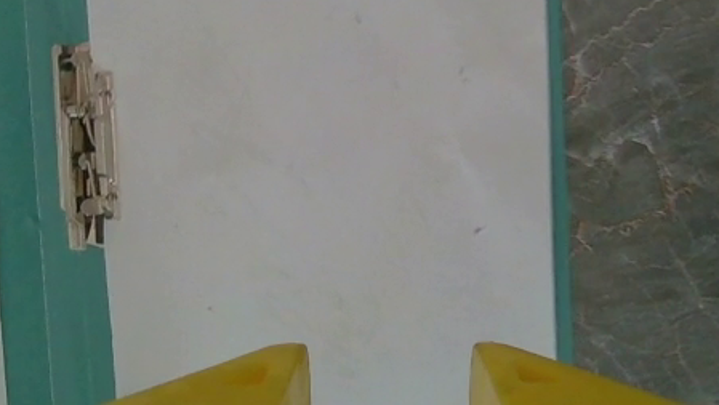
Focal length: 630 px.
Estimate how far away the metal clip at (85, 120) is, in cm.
30.6
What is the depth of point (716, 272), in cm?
19.8
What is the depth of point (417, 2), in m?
0.230
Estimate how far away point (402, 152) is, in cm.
23.7
